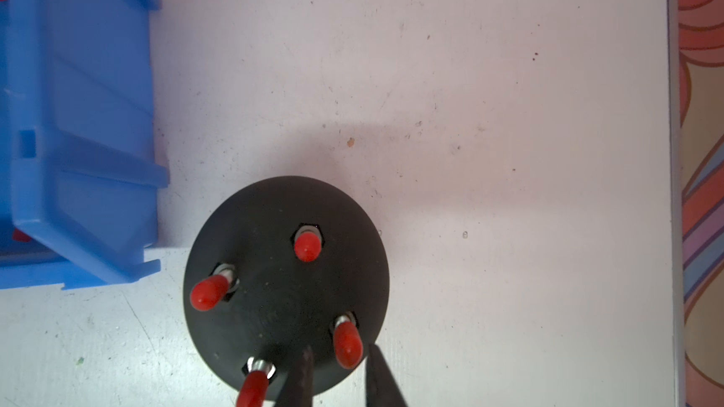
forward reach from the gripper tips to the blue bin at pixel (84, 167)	70mm
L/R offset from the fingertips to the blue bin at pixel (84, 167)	left 131mm
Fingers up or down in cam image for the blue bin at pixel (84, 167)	up
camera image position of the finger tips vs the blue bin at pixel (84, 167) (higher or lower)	lower
